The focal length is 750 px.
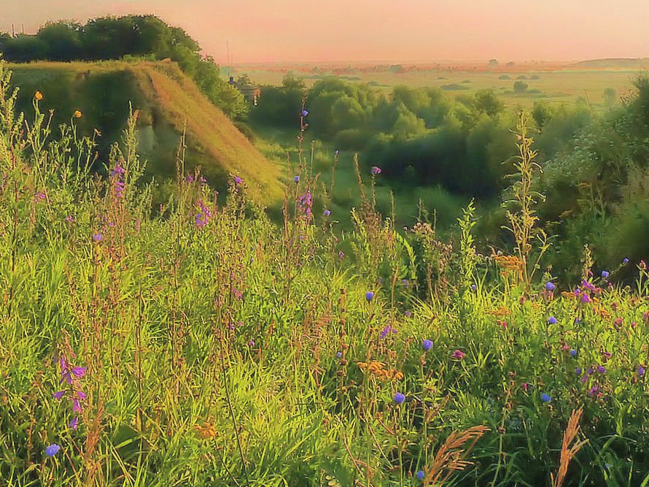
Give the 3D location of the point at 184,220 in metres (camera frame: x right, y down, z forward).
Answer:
(-1.14, -0.19, 5.98)

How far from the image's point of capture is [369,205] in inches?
231

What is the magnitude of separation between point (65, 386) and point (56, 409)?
0.34ft

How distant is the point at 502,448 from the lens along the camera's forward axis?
3.47 metres

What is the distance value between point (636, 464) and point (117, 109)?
106 ft

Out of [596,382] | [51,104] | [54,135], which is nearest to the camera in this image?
[596,382]

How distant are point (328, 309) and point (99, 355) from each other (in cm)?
154

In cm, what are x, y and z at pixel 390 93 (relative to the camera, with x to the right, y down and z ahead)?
(648, -1502, 7472)

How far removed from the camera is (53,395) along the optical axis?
10.0 ft

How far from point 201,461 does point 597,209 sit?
11.2 m

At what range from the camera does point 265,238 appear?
249 inches

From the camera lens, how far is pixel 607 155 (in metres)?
15.6

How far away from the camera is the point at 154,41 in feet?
188

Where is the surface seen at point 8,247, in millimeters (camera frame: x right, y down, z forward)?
(-1826, 20, 4197)

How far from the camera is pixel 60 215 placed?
206 inches

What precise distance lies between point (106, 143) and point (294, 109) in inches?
1292

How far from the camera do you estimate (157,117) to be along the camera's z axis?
32.5m

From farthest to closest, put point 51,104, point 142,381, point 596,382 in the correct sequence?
point 51,104 > point 596,382 > point 142,381

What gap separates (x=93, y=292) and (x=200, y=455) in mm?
1316

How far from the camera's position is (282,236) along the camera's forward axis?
555cm

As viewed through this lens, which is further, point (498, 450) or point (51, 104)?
point (51, 104)

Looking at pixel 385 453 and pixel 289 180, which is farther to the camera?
pixel 289 180

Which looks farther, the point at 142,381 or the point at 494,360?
the point at 494,360
